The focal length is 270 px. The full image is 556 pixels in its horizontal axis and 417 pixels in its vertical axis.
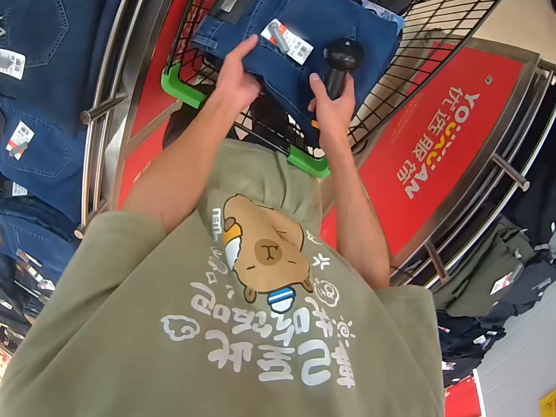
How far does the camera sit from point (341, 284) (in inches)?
11.64

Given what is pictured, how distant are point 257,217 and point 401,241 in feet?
1.956

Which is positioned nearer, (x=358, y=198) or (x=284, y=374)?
(x=284, y=374)

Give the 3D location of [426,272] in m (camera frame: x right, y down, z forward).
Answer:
(0.395, 0.171, 0.627)

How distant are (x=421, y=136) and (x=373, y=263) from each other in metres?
0.644

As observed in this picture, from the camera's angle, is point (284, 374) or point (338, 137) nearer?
point (284, 374)

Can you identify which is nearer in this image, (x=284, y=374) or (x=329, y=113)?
(x=284, y=374)

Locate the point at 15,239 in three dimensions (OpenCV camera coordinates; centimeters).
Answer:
(-69.7, 10.3, 47.4)

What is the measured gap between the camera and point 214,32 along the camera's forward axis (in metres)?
0.370

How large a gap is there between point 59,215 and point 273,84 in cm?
57.8

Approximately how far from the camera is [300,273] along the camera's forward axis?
0.261 m

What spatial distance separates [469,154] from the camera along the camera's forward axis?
1.948 feet

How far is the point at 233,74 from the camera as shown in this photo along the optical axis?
0.371 m

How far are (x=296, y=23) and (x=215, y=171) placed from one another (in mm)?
300

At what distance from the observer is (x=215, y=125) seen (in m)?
0.362

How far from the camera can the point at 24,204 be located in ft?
1.551

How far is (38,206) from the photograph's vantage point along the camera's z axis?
19.08 inches

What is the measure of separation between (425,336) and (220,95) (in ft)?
1.395

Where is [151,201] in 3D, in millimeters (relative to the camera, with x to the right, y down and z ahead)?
(-142, -7, 285)

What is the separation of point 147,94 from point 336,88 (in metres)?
0.517

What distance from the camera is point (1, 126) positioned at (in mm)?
346
